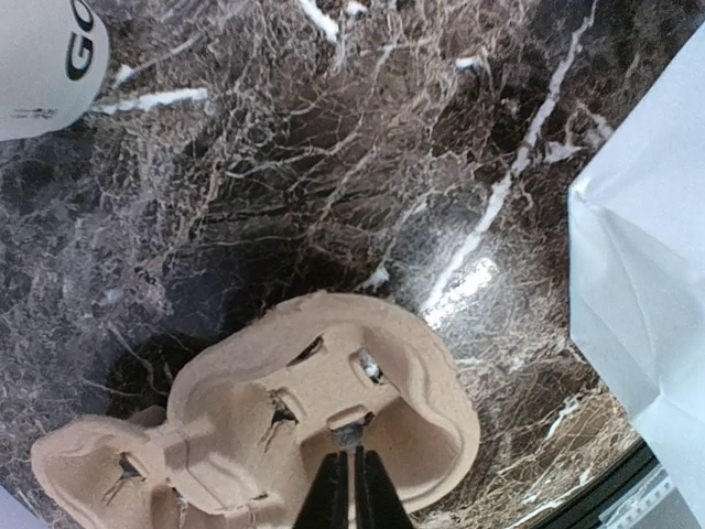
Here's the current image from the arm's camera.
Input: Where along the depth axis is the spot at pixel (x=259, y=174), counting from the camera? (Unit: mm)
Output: 141 millimeters
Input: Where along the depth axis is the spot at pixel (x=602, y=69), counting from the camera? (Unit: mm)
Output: 129 millimeters
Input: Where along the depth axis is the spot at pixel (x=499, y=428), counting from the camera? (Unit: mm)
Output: 175 millimeters
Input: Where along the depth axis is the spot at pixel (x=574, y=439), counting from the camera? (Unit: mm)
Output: 181 millimeters
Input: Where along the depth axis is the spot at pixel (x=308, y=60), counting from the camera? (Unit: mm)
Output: 130 millimeters
